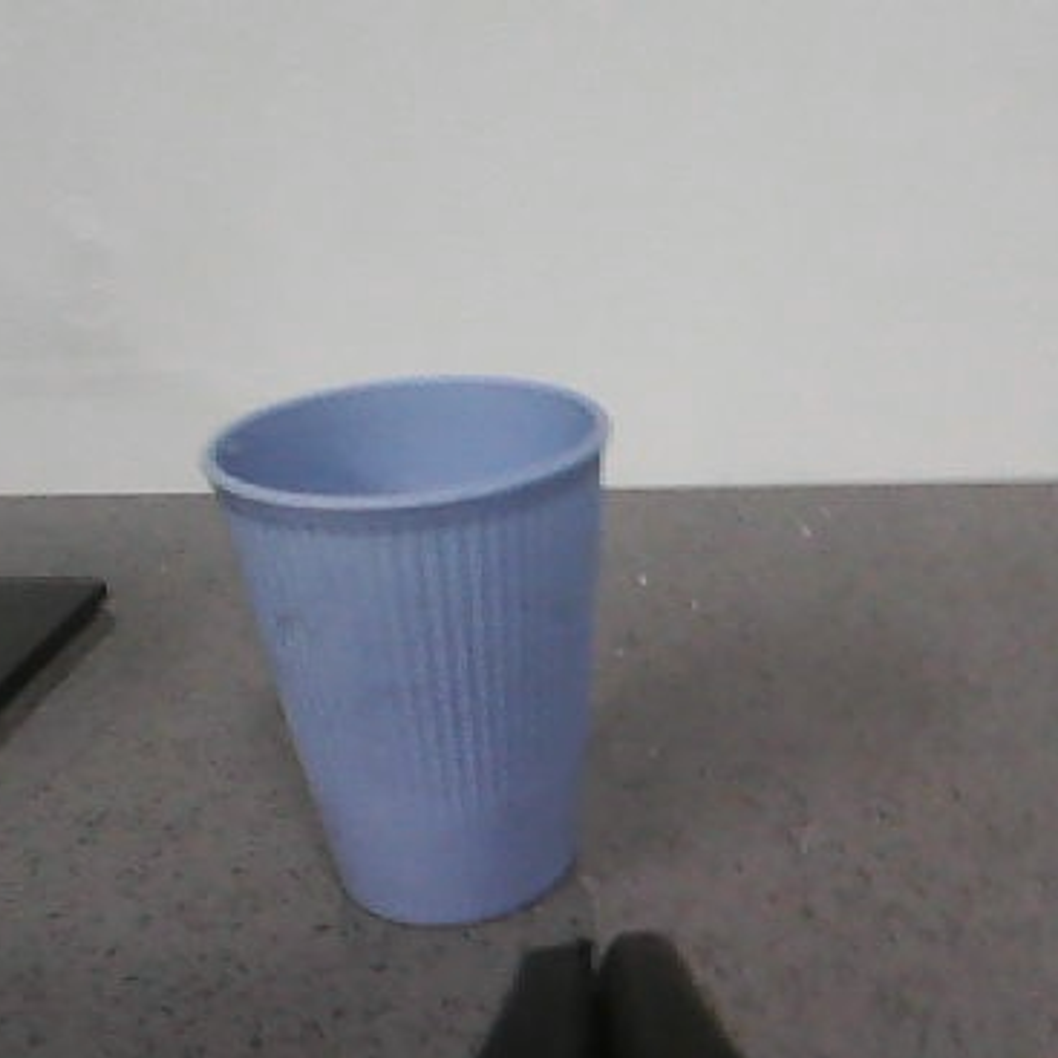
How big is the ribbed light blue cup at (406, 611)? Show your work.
True span ≈ 12.0 cm
Edges: (406, 381), (406, 921)
Span in the image = 921 - 381 = 540 px
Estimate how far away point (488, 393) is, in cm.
31.5
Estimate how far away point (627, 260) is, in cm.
51.9
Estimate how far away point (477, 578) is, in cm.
26.0
